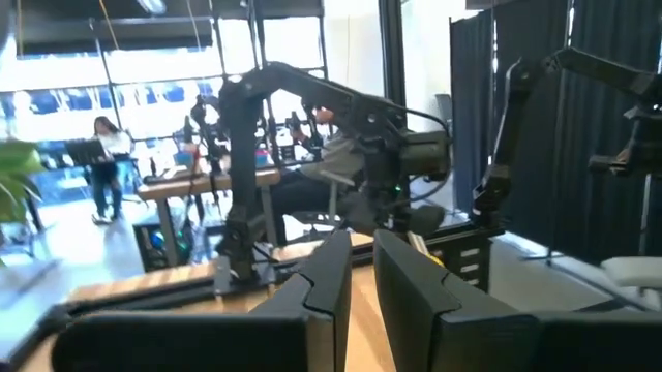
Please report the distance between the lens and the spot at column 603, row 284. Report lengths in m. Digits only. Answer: 2.06
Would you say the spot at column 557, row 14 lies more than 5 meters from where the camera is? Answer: No.
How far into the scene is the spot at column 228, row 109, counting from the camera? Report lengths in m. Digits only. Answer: 0.59
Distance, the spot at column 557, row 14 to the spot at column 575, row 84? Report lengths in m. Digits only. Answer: 0.49
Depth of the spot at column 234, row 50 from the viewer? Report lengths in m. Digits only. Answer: 4.22
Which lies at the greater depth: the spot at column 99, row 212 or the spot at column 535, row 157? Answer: spot at column 99, row 212
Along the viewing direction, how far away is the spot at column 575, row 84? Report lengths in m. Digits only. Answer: 2.14
